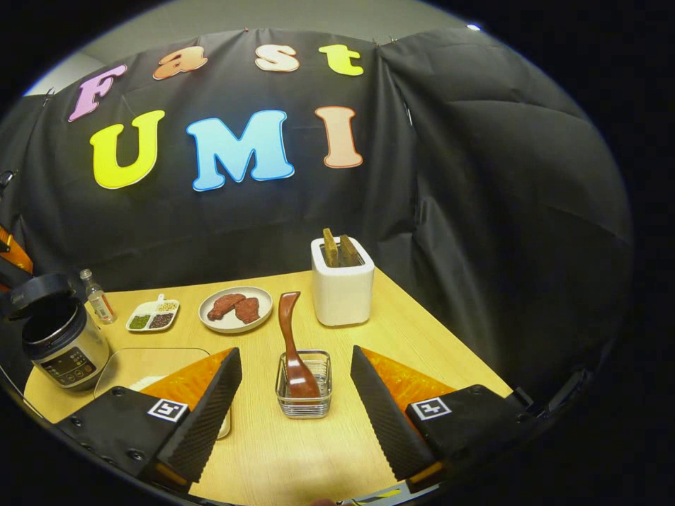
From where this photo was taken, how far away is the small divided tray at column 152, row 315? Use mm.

Roughly 464 millimetres from the viewpoint.

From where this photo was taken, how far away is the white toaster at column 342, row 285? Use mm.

Roughly 464 millimetres from the viewpoint.

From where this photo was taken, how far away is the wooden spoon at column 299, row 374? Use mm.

Roughly 266 millimetres from the viewpoint.

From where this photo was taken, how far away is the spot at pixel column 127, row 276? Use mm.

Roughly 596 millimetres from the viewpoint.

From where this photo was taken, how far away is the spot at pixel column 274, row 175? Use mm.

Roughly 770 millimetres from the viewpoint.

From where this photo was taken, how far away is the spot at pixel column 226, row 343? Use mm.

Roughly 431 millimetres from the viewpoint.

